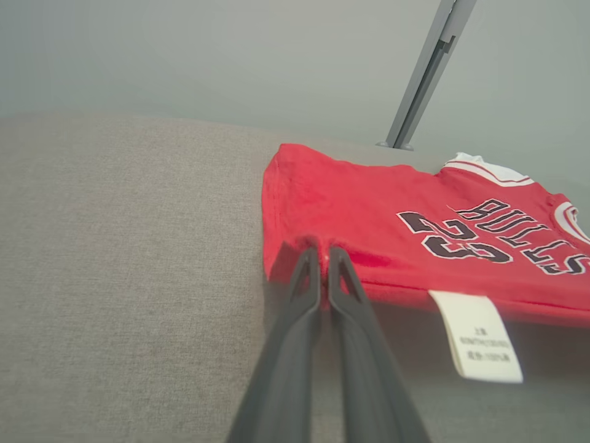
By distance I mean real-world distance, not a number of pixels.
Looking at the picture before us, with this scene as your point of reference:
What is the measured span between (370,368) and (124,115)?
1.590ft

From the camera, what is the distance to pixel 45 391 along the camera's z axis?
18.3cm

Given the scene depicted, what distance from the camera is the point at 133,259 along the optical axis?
25.4 centimetres

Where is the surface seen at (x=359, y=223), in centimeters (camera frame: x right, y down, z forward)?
(6.3, 0.1, 28.9)

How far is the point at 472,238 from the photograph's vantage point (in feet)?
0.97

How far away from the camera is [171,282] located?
0.796ft

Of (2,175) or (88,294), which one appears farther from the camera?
(2,175)

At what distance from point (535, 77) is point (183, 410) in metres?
0.96

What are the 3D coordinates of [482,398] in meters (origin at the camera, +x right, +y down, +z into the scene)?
(0.146, 0.139, 0.210)

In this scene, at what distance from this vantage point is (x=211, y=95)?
69.4 cm

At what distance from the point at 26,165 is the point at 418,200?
16.68 inches

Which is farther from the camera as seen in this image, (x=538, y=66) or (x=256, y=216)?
(x=538, y=66)

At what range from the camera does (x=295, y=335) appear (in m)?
0.07

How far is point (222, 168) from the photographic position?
0.36 meters

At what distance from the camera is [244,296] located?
0.790ft

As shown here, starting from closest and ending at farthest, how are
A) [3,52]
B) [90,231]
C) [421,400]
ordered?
[421,400]
[90,231]
[3,52]

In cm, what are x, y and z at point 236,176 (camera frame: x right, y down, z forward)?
(-6.4, -5.0, 35.3)

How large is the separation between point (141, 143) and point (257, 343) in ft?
0.96

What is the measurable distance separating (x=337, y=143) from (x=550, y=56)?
2.120 ft

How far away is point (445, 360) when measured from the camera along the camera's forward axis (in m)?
0.23

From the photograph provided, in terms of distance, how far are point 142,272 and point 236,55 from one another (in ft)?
1.81

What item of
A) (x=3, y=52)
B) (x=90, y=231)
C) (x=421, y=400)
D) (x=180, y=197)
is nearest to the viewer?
(x=421, y=400)

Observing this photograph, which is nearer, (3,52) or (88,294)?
(88,294)
